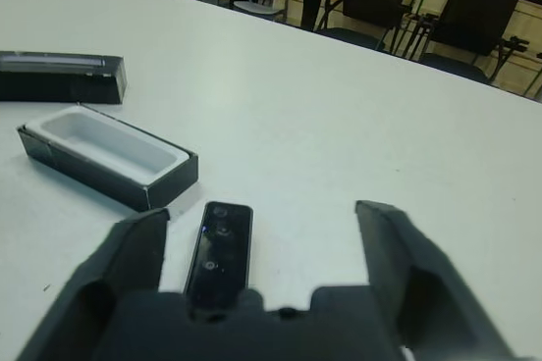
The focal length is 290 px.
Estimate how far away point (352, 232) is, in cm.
18.9
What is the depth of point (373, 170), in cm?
24.9
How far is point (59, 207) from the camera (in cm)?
16.7
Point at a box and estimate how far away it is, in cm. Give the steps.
Pixel: (91, 172)
Edge pixels: (32, 120), (184, 190)
Apparent size = sqrt((184 - 32)^2 + (190 - 120)^2) = 167 px
Real size: about 10.7 cm
Distance from the camera = focal length * real size / apparent size = 290 * 10.7 / 167 = 18.6 cm
